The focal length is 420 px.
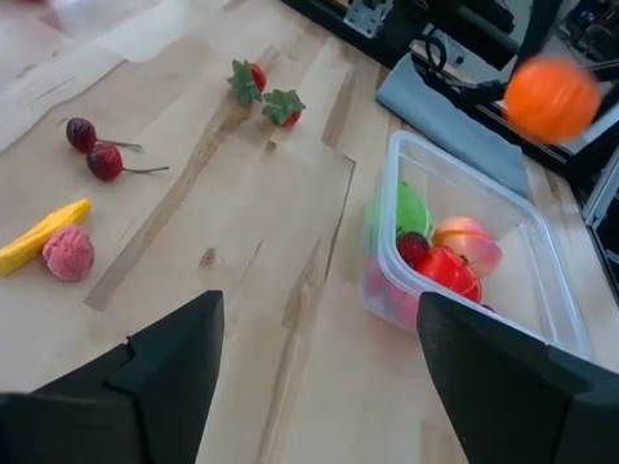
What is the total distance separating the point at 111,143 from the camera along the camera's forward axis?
29.4cm

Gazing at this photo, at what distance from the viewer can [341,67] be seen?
0.560 m

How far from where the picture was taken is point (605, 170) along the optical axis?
2.155ft

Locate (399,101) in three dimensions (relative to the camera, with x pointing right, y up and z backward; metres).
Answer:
(0.115, 0.169, -0.547)

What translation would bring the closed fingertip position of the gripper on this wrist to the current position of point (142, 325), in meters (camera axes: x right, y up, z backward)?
(-0.096, -0.032, -0.116)

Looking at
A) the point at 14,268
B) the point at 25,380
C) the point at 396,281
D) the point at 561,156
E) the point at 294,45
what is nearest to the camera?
the point at 25,380

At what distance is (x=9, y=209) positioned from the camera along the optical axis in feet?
0.750

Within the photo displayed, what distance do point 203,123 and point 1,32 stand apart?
0.165 metres

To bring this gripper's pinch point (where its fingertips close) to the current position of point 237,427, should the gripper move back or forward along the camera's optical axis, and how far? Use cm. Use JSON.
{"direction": "forward", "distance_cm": 10.8}

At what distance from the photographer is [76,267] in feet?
0.710

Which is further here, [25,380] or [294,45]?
[294,45]

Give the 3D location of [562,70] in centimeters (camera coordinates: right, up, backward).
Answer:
(14.3, 9.2, -24.5)

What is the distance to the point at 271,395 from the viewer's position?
9.38 inches

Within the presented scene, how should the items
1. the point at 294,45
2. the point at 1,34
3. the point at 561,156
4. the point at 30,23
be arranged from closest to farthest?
the point at 1,34 < the point at 30,23 < the point at 294,45 < the point at 561,156

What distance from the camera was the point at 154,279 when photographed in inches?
9.68

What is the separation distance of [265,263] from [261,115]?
17.4 centimetres

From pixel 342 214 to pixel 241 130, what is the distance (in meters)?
0.118

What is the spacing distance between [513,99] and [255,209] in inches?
7.38

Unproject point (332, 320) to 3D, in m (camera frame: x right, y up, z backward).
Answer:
(0.015, -0.062, -0.293)

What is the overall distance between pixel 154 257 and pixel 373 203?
21.0cm

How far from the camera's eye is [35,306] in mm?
205

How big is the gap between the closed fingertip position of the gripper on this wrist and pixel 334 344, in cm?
18.0

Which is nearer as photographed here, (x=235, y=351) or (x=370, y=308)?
(x=235, y=351)

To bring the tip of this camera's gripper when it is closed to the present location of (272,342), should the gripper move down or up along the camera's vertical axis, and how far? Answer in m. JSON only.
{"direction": "down", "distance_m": 0.049}

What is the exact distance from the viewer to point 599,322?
46.6 cm

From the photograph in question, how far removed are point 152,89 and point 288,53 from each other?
0.217 meters

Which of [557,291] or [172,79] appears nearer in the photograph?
[557,291]
